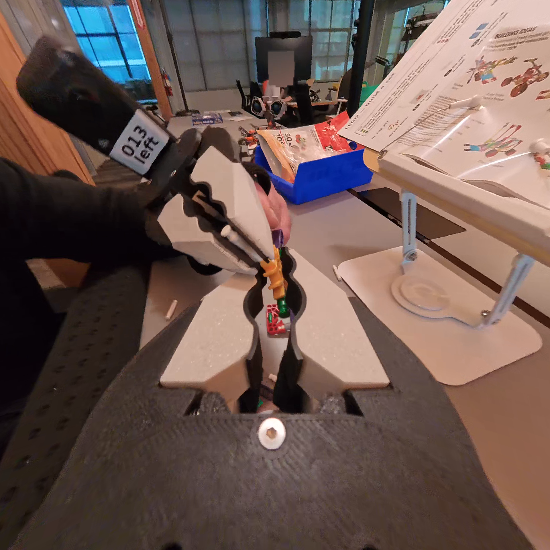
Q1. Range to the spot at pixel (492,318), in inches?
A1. Looks like 10.5 in.

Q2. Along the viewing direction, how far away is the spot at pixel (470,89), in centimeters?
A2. Depth: 24.2 cm.

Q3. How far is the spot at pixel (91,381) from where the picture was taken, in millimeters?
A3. The depth is 247 mm.

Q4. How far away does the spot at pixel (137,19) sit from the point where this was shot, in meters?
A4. About 3.363 m from the camera.

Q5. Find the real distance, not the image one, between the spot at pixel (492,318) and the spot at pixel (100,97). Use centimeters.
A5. Best guess: 41.4 cm.

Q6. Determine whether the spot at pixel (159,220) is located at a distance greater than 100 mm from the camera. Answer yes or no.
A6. Yes.

